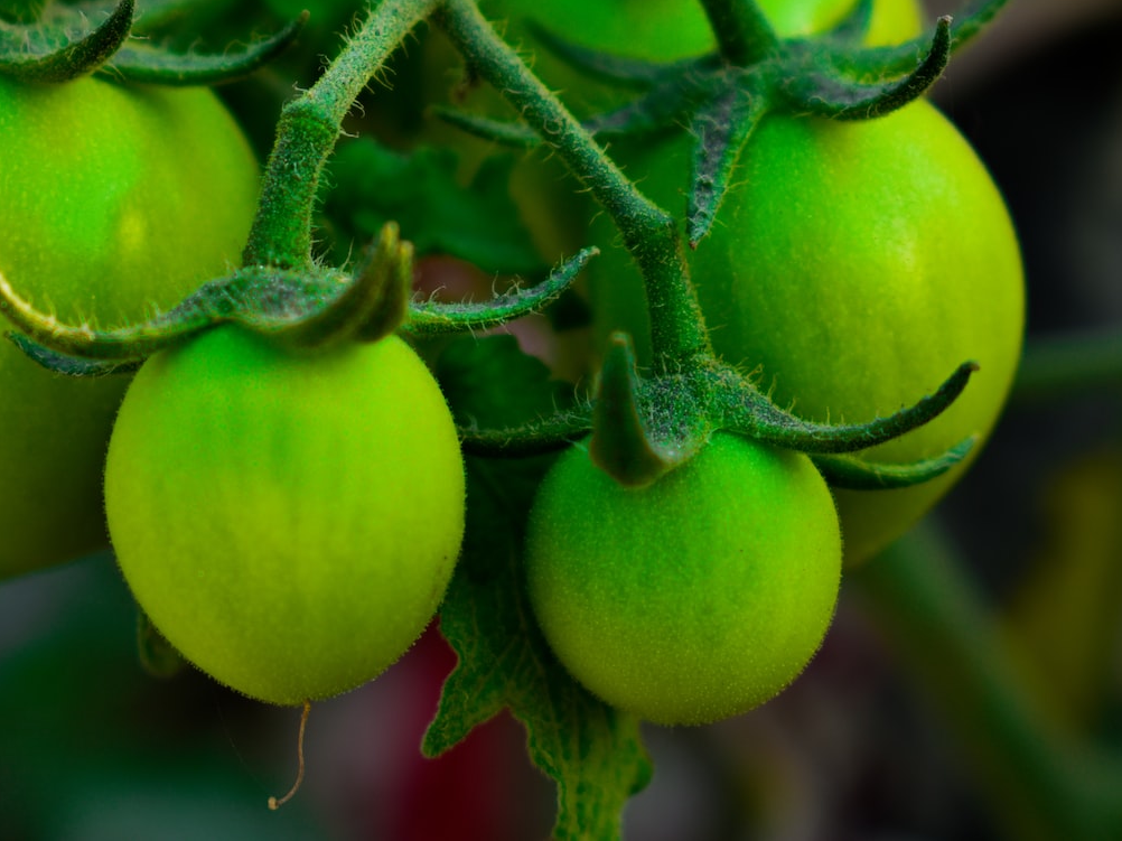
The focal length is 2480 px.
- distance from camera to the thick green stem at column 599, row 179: 0.195 m
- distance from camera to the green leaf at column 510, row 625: 0.199 m
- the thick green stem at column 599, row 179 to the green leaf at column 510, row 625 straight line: 0.036 m
